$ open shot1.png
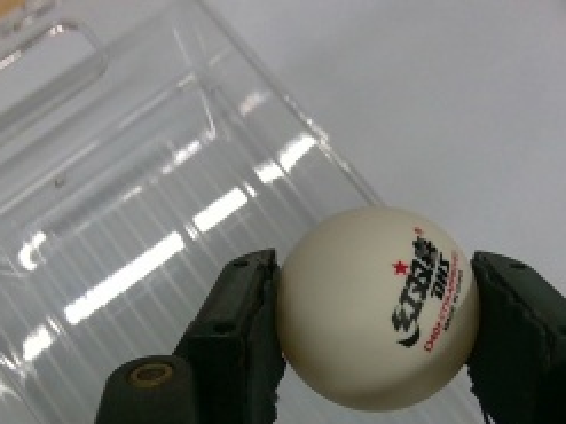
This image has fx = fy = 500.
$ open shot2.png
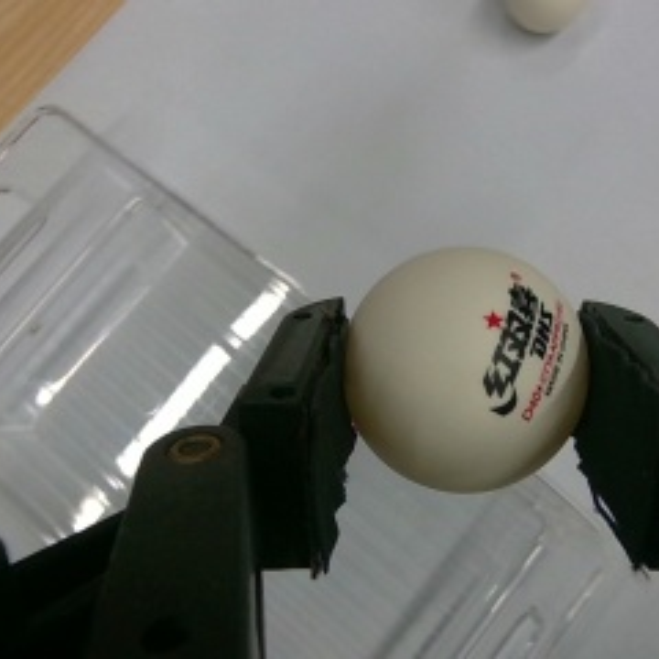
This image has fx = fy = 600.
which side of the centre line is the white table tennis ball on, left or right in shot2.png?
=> Right.
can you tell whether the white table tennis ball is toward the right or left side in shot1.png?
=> Right.
